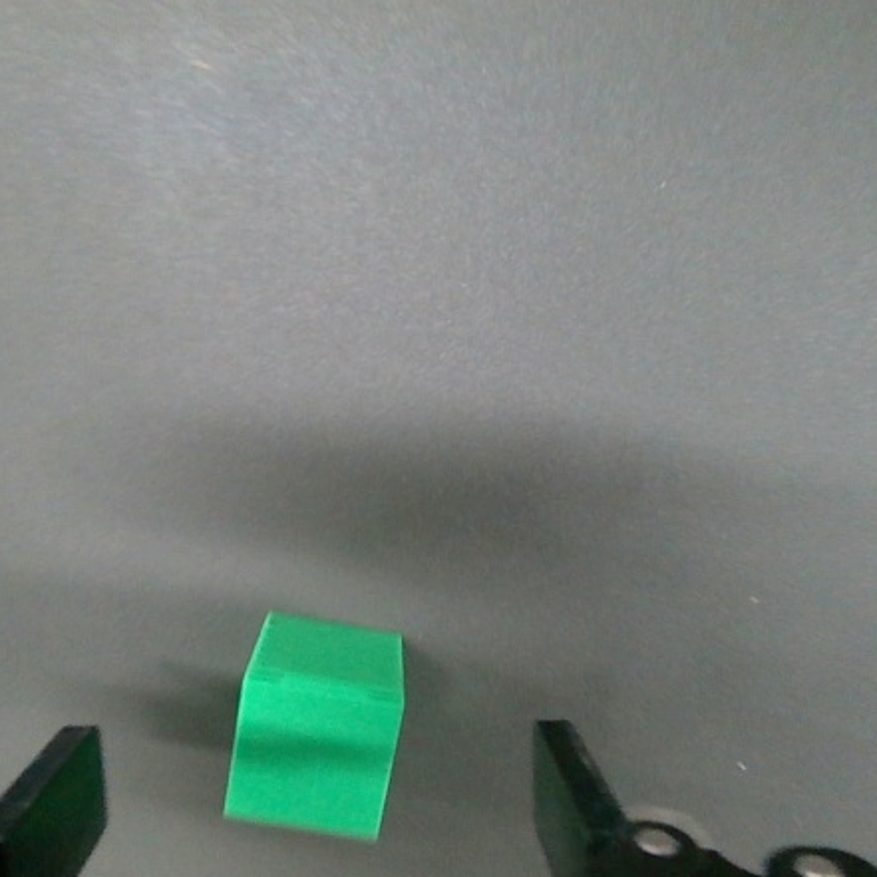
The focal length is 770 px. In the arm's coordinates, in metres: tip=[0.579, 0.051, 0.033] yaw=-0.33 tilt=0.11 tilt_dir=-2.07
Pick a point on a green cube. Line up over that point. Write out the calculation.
Green cube: pixel (313, 724)
Where the gripper would land: (321, 776)
Error right in the picture: about -0.002 m
Error up in the picture: about 0.012 m
Picture right, in the arm's axes = (cos(yaw), sin(yaw)) = (cos(-0.33), sin(-0.33)) = (0.946, -0.324)
Picture up, in the arm's axes = (-sin(yaw), cos(yaw)) = (0.324, 0.946)
Move = error right * picture right + error up * picture up = -0.002 * (0.946, -0.324) + 0.012 * (0.324, 0.946) = (0.002, 0.012) m
Target = tip + move = (0.579, 0.051) + (0.002, 0.012) = (0.581, 0.063) m
Length of the move = sqrt(0.002^2 + 0.012^2) = 0.012 m
Lined up before the move (within 0.02 m)? 0.012 < 0.02, so yes
